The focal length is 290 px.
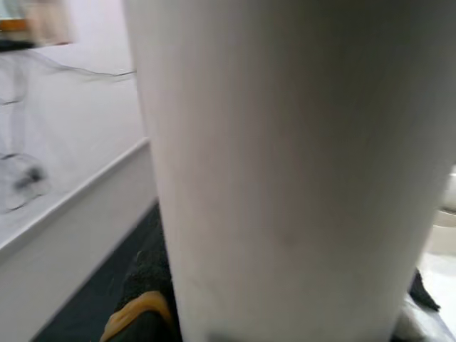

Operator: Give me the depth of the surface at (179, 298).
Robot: Its depth is about 6.6 cm.
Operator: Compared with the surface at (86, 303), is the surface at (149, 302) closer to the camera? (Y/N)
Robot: Y.
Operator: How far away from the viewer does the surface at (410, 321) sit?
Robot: The depth is 6.4 cm.
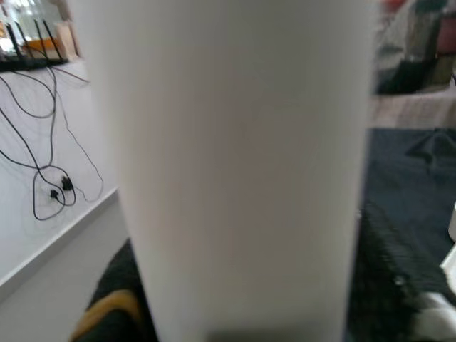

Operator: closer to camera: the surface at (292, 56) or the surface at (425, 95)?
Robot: It looks like the surface at (292, 56) is nearer.
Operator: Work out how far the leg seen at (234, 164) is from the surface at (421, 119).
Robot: Around 93.1 cm, point to point.
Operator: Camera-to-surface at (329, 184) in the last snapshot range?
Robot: That's 5.7 cm.
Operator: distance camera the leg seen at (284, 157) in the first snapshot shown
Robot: Somewhere near 4.5 cm.
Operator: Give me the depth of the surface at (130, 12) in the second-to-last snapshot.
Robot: That's 4.7 cm.
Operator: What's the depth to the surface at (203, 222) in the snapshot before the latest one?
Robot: It's roughly 5.4 cm from the lens.
